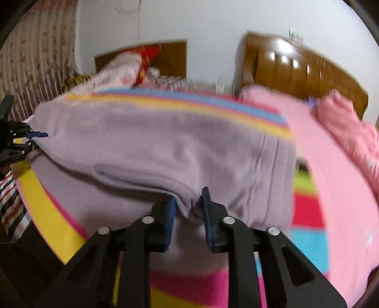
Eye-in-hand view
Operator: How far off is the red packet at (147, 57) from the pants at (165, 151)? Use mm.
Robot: Roughly 1524 millimetres in a straight line.
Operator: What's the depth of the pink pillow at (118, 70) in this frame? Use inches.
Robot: It's roughly 44.5 inches from the lens.
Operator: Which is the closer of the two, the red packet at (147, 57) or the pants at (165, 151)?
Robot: The pants is closer.
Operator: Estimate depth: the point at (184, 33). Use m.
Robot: It's roughly 1.173 metres from the lens.
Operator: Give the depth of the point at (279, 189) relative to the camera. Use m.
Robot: About 0.143 metres from the camera.
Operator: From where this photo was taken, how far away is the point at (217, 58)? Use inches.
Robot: 50.2 inches.
